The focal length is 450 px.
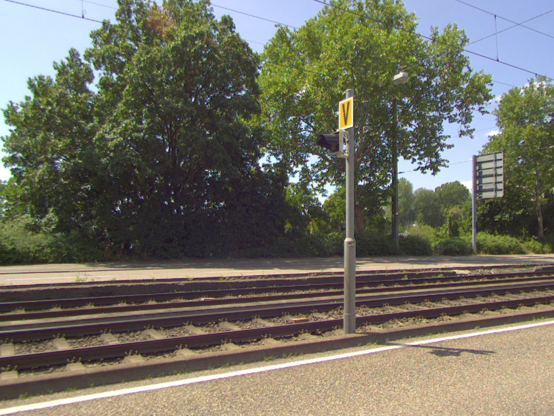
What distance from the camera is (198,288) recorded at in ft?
38.2

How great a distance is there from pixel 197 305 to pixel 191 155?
505 inches

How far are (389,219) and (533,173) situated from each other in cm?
2268

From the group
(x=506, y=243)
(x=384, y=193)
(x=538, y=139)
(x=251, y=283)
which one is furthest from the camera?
(x=538, y=139)

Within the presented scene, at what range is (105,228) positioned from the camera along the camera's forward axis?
842 inches

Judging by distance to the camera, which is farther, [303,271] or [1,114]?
[1,114]

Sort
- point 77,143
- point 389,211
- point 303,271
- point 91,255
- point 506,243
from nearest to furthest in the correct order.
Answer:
point 303,271 → point 91,255 → point 77,143 → point 389,211 → point 506,243

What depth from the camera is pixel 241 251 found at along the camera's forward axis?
24.9 metres

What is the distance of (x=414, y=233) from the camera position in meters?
34.3

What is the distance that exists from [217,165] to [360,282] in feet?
31.1

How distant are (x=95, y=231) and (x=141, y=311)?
46.2 ft

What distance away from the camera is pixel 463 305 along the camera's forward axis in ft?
30.1

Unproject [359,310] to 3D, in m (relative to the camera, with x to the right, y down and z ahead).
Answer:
(1.69, 2.04, 9.18)

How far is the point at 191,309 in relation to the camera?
9.20 metres

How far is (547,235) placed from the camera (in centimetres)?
4490

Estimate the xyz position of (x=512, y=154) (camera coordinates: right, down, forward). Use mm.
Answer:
(22938, -5007, 44588)

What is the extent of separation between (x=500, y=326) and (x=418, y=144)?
67.2 ft

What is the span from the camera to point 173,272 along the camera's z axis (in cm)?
1588

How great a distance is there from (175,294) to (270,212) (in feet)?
52.9

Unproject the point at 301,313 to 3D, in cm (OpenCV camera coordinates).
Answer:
(49, 201, 884)

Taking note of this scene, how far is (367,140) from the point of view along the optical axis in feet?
103

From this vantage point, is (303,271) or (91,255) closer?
(303,271)

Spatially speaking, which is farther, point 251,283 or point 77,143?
point 77,143
